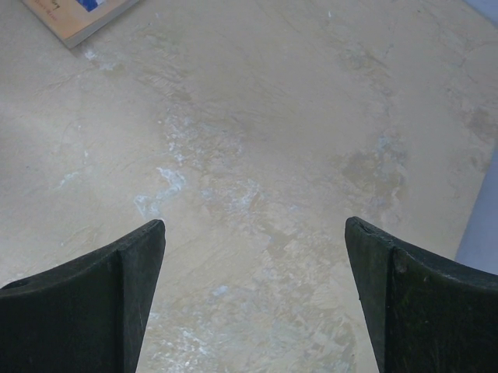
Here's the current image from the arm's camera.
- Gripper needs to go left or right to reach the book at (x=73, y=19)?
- Left!
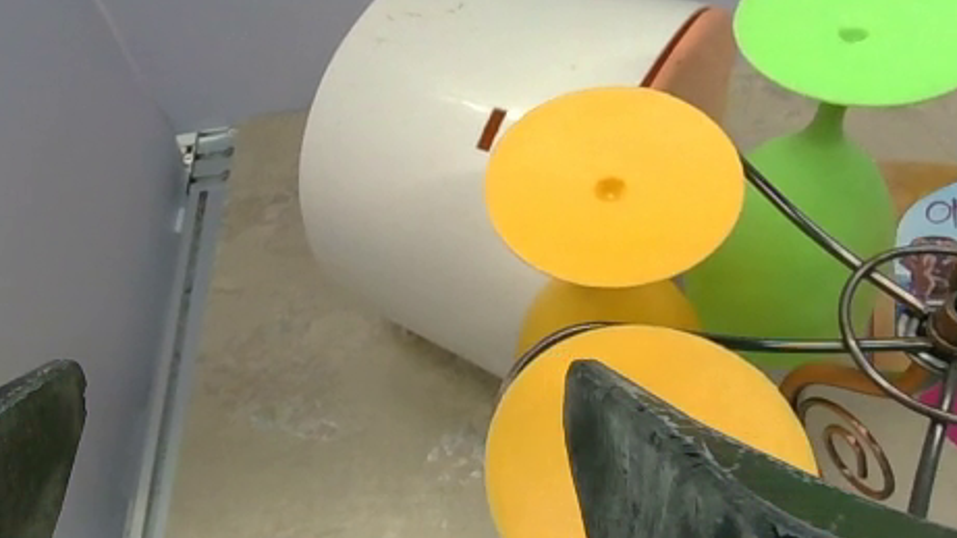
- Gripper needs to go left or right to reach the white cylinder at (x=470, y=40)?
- Right!
